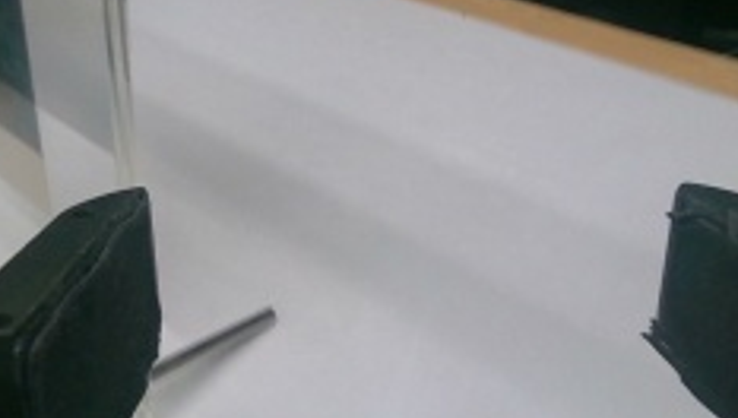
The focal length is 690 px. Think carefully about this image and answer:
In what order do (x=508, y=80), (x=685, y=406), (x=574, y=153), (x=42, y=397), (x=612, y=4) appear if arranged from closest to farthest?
(x=42, y=397) → (x=685, y=406) → (x=574, y=153) → (x=508, y=80) → (x=612, y=4)

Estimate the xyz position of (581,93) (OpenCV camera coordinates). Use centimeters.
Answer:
(12.8, -7.0, 41.6)

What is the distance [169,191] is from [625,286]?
21.2 centimetres

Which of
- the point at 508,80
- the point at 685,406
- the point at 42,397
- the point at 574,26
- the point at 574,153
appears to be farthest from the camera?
the point at 574,26

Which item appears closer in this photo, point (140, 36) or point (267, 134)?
point (267, 134)

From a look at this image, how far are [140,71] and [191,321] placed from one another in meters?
0.233

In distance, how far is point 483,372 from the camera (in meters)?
0.248

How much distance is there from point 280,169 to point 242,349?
119 millimetres

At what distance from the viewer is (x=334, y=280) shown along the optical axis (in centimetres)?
28.5

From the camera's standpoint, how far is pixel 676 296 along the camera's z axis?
0.304ft

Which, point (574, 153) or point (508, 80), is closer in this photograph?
point (574, 153)

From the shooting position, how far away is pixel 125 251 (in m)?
0.081

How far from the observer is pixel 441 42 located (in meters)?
0.474

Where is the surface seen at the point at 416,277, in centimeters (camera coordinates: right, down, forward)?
(1.9, 2.8, 28.7)

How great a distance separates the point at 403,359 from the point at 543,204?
0.117 metres

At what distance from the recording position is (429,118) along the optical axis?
39.1 centimetres

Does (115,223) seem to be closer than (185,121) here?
Yes

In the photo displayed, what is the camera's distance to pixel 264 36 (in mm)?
482

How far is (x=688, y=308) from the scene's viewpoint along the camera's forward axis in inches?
3.54

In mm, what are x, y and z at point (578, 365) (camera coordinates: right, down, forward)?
(74, 56, 250)

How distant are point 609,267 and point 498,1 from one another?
0.360m

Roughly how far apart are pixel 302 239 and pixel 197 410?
94 millimetres

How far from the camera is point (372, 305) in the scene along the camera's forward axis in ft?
0.900
